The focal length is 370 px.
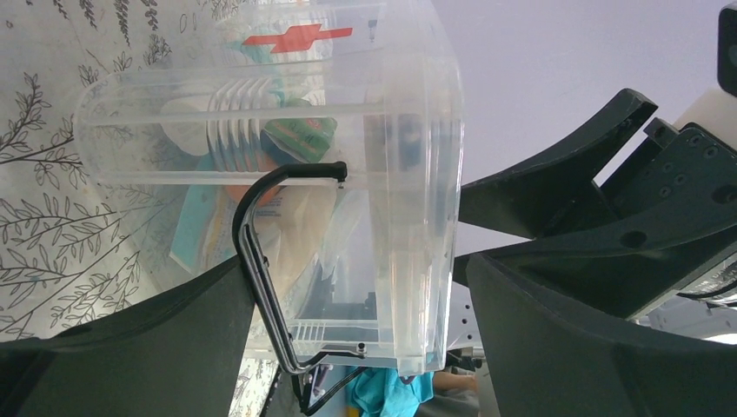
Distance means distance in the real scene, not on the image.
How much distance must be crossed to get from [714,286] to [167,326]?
0.24 m

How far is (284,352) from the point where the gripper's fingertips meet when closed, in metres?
0.06

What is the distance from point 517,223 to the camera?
23.3cm

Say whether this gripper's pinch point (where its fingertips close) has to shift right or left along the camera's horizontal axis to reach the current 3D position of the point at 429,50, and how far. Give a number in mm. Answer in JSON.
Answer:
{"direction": "right", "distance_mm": 21}

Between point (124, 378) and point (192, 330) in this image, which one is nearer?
point (124, 378)

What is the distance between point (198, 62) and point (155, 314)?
0.18m

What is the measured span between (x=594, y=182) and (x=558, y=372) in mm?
170

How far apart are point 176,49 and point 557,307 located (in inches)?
8.29

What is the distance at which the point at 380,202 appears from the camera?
0.407 ft

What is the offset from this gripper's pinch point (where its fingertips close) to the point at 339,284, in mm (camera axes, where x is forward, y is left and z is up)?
(46, 14, -19)

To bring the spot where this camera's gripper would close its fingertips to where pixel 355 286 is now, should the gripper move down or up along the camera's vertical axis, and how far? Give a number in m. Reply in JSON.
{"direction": "down", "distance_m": 0.020}

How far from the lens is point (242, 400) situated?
0.27m

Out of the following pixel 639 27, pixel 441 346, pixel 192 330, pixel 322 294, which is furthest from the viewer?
pixel 639 27

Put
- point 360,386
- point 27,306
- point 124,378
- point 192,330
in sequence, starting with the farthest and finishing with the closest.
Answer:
point 360,386, point 27,306, point 192,330, point 124,378

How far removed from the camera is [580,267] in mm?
168

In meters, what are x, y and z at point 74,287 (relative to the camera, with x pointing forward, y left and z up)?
(0.130, 0.105, -0.027)

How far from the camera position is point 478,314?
5.37 inches

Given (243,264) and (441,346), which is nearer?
(243,264)

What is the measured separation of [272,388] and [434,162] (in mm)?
302

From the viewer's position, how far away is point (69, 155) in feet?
0.42

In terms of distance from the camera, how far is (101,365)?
0.06 metres

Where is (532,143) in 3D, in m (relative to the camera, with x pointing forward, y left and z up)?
(0.673, -0.293, 0.125)

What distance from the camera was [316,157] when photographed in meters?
0.12

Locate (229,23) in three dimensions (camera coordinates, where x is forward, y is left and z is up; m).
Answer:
(0.256, 0.097, 0.131)

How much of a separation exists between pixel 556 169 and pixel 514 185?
24 mm

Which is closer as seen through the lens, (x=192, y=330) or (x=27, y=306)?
(x=192, y=330)

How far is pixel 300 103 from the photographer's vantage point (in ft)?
0.39
